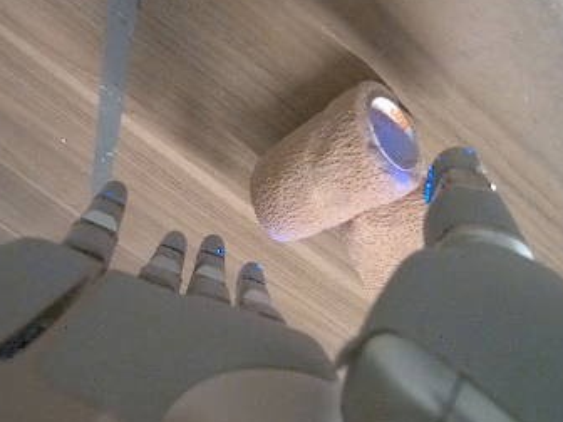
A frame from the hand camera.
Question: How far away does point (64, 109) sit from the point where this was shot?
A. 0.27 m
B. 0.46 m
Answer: A. 0.27 m

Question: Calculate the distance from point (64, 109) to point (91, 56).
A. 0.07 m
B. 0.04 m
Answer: A. 0.07 m

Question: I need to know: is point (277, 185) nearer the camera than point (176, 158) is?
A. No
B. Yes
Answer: B. Yes

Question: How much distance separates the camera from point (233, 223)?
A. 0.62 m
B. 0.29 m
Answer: B. 0.29 m

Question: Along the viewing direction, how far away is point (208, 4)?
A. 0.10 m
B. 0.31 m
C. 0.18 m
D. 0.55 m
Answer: C. 0.18 m

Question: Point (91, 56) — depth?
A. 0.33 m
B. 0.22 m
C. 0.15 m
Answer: B. 0.22 m

